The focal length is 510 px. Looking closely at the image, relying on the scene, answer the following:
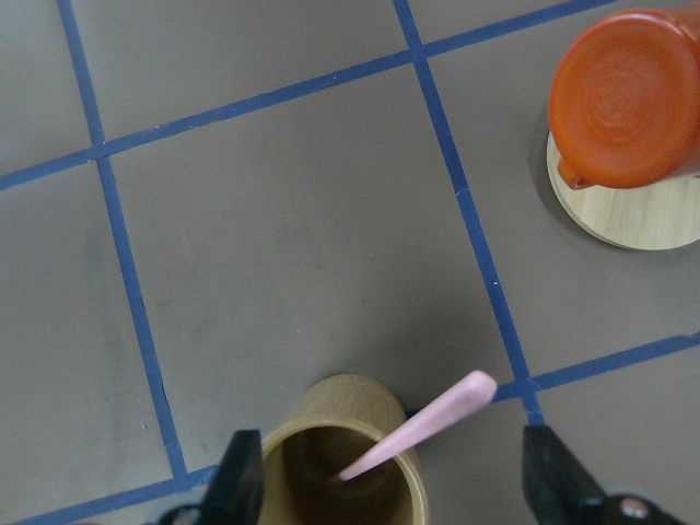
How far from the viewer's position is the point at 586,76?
201mm

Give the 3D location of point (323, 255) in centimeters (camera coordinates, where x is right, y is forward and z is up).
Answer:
(-2.0, 34.9, 0.5)

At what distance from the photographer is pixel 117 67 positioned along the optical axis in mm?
369

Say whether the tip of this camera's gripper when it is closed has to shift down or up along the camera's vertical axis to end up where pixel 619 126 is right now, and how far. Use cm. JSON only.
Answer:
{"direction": "up", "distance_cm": 11.0}

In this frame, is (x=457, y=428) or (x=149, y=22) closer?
(x=457, y=428)

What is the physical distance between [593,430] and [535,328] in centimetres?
7.4

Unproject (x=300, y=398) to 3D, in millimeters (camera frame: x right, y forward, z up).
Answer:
(-35, 342, -91)

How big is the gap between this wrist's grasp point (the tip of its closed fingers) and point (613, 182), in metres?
0.136

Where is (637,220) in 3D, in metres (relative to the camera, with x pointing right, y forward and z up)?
(0.184, 0.328, 0.027)

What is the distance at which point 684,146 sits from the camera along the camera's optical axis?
179mm

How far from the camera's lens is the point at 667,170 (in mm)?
186

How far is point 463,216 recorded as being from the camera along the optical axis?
1.135ft

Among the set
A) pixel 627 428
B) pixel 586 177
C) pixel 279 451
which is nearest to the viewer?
pixel 586 177

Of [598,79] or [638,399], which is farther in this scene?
[638,399]

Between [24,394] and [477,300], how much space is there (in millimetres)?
320

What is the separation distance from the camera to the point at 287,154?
0.356 m

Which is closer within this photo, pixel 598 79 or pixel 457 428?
pixel 598 79

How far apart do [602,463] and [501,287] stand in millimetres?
130

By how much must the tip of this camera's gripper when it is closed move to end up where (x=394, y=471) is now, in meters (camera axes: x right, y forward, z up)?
(0.015, 0.160, -0.074)

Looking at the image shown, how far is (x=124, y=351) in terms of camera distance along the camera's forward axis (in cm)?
35.2

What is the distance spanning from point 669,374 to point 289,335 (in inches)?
9.89

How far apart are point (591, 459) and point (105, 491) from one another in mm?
324

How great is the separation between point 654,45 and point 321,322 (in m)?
0.241

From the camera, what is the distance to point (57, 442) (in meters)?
0.349

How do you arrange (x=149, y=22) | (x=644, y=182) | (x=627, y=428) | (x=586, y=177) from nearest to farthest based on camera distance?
(x=644, y=182), (x=586, y=177), (x=627, y=428), (x=149, y=22)

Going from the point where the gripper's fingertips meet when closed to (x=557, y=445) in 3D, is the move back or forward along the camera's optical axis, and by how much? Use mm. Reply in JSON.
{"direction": "back", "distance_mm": 26}

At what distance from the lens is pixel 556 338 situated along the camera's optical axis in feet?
1.101
